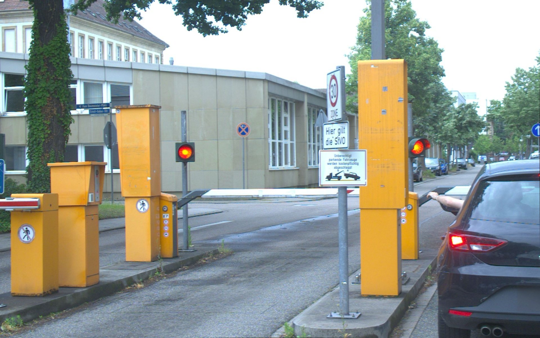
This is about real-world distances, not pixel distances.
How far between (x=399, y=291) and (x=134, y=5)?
19.1 meters

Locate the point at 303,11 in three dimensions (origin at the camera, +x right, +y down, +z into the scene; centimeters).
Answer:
(95, -411, 2593)

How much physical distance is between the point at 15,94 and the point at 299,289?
33.5 meters

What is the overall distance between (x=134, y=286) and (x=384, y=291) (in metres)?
3.30

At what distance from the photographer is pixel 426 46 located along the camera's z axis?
5152 centimetres

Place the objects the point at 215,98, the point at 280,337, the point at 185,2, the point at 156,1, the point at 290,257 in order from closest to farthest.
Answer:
the point at 280,337
the point at 290,257
the point at 185,2
the point at 156,1
the point at 215,98

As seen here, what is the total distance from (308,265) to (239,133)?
2625 cm

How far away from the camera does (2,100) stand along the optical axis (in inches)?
1763

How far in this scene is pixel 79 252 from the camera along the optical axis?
1026 cm

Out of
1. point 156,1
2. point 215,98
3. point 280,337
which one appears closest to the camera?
point 280,337

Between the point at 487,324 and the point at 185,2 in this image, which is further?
the point at 185,2

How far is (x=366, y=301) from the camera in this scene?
898cm

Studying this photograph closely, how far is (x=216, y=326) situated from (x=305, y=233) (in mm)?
10479

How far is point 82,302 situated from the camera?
32.0 feet

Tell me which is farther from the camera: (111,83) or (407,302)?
(111,83)

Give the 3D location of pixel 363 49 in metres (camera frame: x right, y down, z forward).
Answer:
(5.05, -6.08, 51.13)

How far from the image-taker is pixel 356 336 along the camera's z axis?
736 centimetres

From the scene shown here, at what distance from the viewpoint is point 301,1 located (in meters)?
26.1

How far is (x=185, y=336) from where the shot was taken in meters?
8.07

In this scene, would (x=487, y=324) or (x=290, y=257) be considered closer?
(x=487, y=324)

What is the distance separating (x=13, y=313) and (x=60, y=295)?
1.07 meters

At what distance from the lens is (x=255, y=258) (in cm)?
1423

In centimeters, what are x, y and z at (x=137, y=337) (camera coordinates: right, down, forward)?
(-111, 144, 817)
